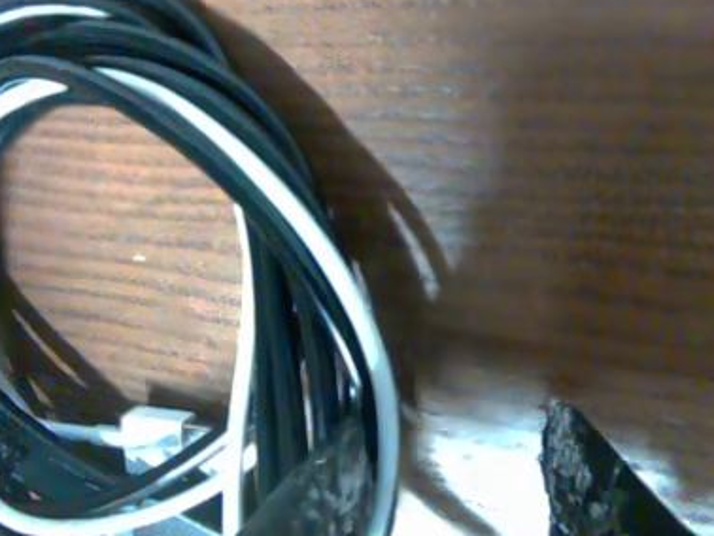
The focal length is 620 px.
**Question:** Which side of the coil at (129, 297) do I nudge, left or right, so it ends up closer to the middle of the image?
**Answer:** Left

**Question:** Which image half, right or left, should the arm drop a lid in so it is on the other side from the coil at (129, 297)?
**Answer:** Right

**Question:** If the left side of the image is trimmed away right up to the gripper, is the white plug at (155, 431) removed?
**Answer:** Yes

